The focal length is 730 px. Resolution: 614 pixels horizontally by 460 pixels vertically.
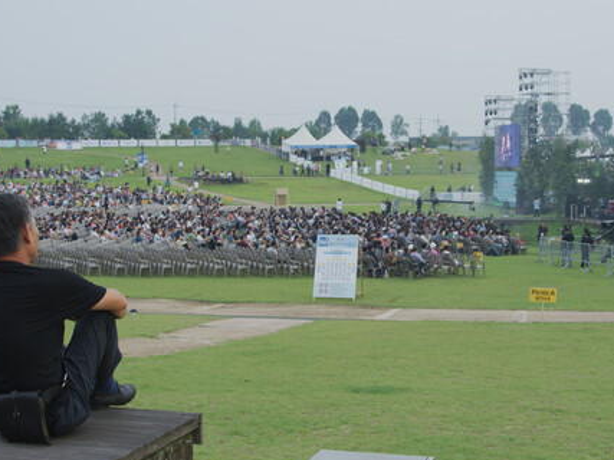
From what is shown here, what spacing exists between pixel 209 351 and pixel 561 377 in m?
6.27

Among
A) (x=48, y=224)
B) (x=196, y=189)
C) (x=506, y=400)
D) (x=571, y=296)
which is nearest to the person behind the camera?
(x=506, y=400)

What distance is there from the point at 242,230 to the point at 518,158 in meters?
23.7

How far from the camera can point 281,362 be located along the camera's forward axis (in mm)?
12172

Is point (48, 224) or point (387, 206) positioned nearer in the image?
point (48, 224)

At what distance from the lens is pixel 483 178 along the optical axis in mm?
63034

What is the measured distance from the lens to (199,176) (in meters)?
76.4

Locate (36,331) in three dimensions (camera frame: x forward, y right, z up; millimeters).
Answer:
(4181, -1512, -568)

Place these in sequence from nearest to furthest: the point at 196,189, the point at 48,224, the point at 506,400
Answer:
the point at 506,400, the point at 48,224, the point at 196,189

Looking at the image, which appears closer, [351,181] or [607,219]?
[607,219]

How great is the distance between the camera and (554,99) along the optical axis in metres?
62.5

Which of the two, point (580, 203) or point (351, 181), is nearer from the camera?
point (580, 203)

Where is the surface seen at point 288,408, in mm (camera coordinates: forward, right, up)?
(8816, -221, -2158)

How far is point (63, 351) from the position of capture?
4534mm

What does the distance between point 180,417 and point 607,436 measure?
5021 millimetres

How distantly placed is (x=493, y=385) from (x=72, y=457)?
7340mm

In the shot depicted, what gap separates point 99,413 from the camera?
470cm

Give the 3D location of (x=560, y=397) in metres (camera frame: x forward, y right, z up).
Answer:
(9.26, 3.28, -2.17)

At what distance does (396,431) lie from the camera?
7737mm

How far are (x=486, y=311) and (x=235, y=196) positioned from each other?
4870cm

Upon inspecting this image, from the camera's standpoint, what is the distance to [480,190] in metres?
66.8

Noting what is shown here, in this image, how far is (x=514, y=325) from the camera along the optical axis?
16.5 metres

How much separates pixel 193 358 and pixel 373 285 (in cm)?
1331
